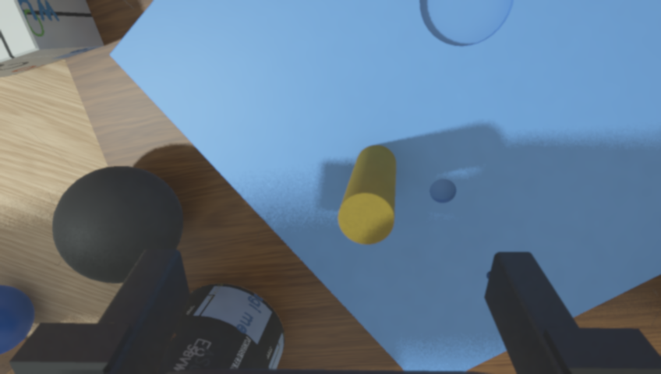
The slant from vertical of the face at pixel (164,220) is 13°.
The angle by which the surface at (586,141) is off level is 0°.
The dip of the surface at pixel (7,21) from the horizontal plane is 0°.
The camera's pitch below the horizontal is 68°.
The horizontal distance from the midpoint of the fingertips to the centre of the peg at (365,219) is 0.9 in.
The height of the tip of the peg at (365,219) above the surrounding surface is 2.2 in.
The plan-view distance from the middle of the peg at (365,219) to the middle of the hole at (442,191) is 1.2 in.
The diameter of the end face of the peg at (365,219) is 0.7 in.
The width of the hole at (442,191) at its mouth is 0.4 in.
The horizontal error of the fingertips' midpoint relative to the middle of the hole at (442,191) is 1.5 in.
